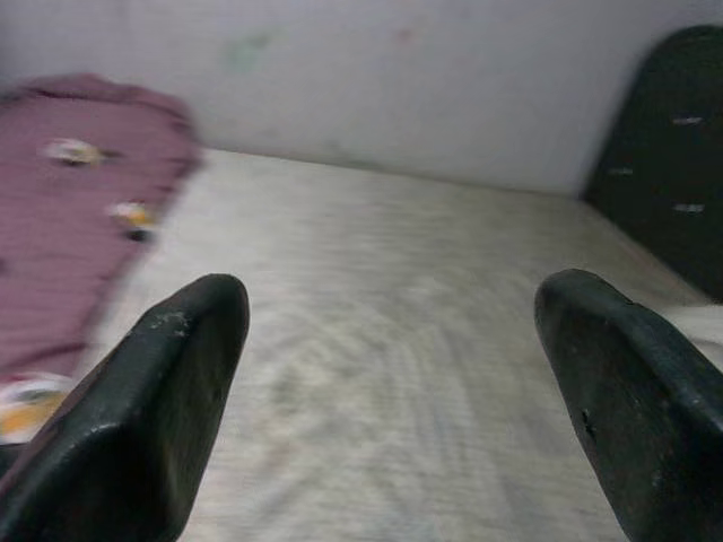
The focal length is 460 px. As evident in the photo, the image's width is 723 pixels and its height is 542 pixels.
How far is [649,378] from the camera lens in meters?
0.065

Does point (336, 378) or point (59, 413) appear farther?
point (336, 378)

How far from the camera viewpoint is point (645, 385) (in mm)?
66

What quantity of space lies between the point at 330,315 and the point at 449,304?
0.231 meters

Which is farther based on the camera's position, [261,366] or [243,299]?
[261,366]

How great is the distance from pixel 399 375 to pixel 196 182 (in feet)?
2.372

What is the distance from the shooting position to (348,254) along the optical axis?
940 mm

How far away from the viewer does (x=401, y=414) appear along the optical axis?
2.006ft

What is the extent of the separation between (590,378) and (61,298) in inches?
29.08

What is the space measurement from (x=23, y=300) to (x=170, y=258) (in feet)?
0.770

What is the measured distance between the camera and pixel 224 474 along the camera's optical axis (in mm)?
498

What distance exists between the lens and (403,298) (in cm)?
84.5

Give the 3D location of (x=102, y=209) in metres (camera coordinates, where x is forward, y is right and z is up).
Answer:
(0.864, -0.489, 0.111)

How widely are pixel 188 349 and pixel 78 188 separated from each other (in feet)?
3.341

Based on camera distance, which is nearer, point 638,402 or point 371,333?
point 638,402

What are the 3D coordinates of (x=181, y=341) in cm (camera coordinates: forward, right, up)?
(6.9, -2.7, -1.1)

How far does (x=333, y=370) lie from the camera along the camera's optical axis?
660 millimetres

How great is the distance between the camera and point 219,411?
0.089m

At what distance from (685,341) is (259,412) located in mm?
565

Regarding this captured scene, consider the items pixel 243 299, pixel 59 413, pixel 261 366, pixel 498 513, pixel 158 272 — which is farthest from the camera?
pixel 158 272

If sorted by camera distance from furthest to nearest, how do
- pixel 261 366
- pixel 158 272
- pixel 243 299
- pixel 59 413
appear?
pixel 158 272, pixel 261 366, pixel 243 299, pixel 59 413

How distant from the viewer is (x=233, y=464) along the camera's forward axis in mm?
510

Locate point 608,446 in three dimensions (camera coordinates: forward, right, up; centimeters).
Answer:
(7.6, 4.0, -2.9)
